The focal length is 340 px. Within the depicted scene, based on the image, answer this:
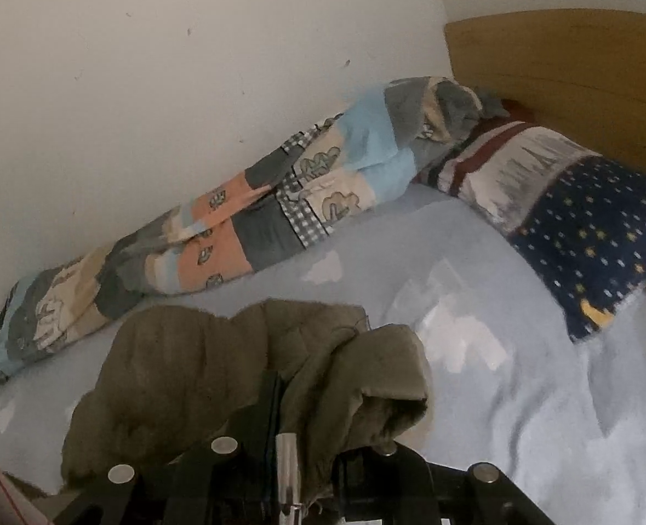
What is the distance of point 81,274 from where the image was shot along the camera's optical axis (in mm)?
843

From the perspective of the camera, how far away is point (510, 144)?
649mm

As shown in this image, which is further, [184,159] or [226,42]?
[184,159]

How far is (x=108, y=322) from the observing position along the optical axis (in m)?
0.756

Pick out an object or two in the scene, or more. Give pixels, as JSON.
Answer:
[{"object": "wooden headboard", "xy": [605, 73]}, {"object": "dark starred pillow", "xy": [594, 238]}]

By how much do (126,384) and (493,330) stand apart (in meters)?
0.481

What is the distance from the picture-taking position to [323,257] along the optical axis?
27.55 inches

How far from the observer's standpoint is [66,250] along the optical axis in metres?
1.094

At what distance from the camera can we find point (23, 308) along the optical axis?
77.3 cm

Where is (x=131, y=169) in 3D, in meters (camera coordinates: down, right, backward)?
(-0.351, -0.684, -1.038)

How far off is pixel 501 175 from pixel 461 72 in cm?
69.0

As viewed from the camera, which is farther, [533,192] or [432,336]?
[533,192]

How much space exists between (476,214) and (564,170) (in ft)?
0.722

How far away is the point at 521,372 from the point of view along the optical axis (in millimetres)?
337

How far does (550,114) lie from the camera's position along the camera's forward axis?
68.0cm

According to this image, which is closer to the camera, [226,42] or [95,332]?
[95,332]

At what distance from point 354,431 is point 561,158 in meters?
0.687

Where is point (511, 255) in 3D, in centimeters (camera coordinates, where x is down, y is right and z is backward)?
(-1.8, 32.8, -51.6)
